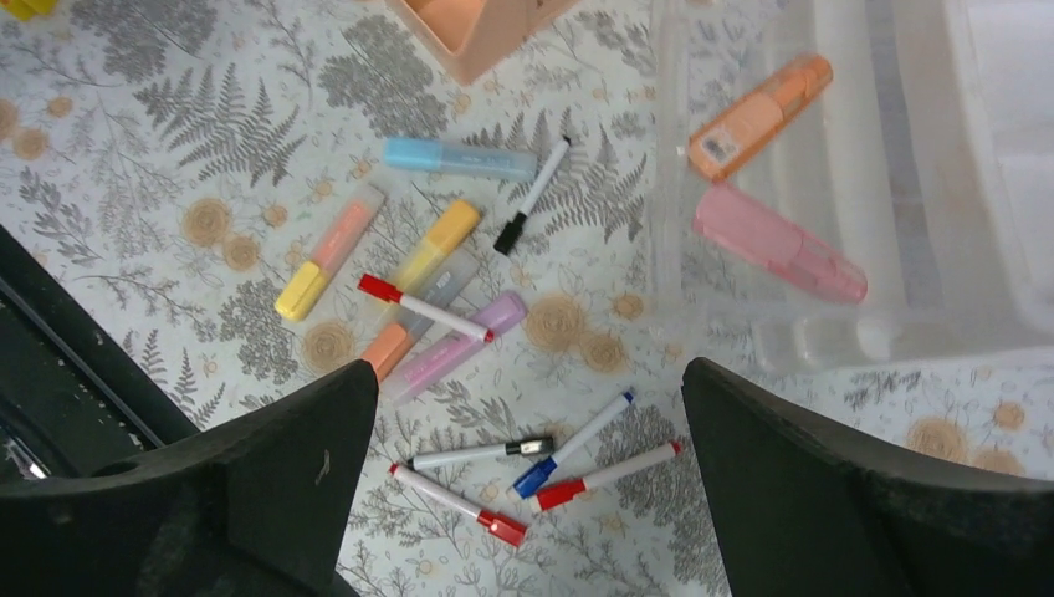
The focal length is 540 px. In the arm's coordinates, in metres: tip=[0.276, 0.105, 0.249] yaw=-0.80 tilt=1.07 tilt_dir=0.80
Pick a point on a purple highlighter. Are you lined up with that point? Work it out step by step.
Purple highlighter: at (502, 314)
Where the gripper would land if lowered straight down: (553, 394)
Gap right in the image: about -0.035 m
Gap up in the image: about 0.057 m
Image right, in the arm's axes = (cos(yaw), sin(yaw)) = (cos(-0.80), sin(-0.80)) = (0.697, -0.717)
Image up, in the arm's axes = (-sin(yaw), cos(yaw)) = (0.717, 0.697)
Move = gap right * image right + gap up * image up = -0.035 * (0.697, -0.717) + 0.057 * (0.717, 0.697) = (0.016, 0.065) m
Goal = tip + move = (0.276, 0.105) + (0.016, 0.065) = (0.292, 0.170) m
Length of the move = sqrt(0.016^2 + 0.065^2) = 0.067 m
Lined up (within 0.02 m)? 0.067 >= 0.02, so no
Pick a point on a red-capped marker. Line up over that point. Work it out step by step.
Red-capped marker: at (558, 494)
Where the gripper would land if lowered straight down: (553, 394)
Gap right in the image: about 0.002 m
Gap up in the image: about -0.068 m
Image right, in the arm's axes = (cos(yaw), sin(yaw)) = (cos(-0.80), sin(-0.80)) = (0.697, -0.717)
Image up, in the arm's axes = (-sin(yaw), cos(yaw)) = (0.717, 0.697)
Move = gap right * image right + gap up * image up = 0.002 * (0.697, -0.717) + (-0.068) * (0.717, 0.697) = (-0.047, -0.049) m
Goal = tip + move = (0.276, 0.105) + (-0.047, -0.049) = (0.229, 0.056) m
Length of the move = sqrt((-0.047)^2 + (-0.049)^2) = 0.068 m
Lined up to begin with (within 0.02 m)? 0.068 >= 0.02, so no
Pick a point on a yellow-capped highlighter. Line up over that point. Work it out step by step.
Yellow-capped highlighter: at (297, 299)
Where the gripper would land if lowered straight down: (553, 394)
Gap right in the image: about -0.188 m
Gap up in the image: about 0.069 m
Image right, in the arm's axes = (cos(yaw), sin(yaw)) = (cos(-0.80), sin(-0.80)) = (0.697, -0.717)
Image up, in the arm's axes = (-sin(yaw), cos(yaw)) = (0.717, 0.697)
Move = gap right * image right + gap up * image up = -0.188 * (0.697, -0.717) + 0.069 * (0.717, 0.697) = (-0.082, 0.183) m
Goal = tip + move = (0.276, 0.105) + (-0.082, 0.183) = (0.194, 0.288) m
Length of the move = sqrt((-0.082)^2 + 0.183^2) = 0.201 m
Lined up to begin with (within 0.02 m)? 0.201 >= 0.02, so no
